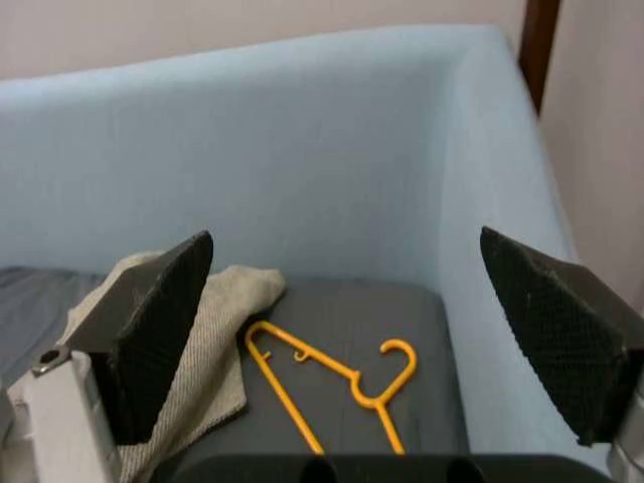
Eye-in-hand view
Of point [417, 72] and point [545, 95], nearest the camera position is point [417, 72].
From point [417, 72] to point [394, 346] it is 36.4 cm.
Behind point [180, 425], at a greater camera distance, sits point [256, 89], by 22.0 cm.
The image puts point [280, 408] at a depth of 47.5 cm.
Point [167, 429] and point [256, 89] sit about 48.0 cm from each other.
The straight-line distance between point [545, 95] and point [280, 408] is 74.9 cm.
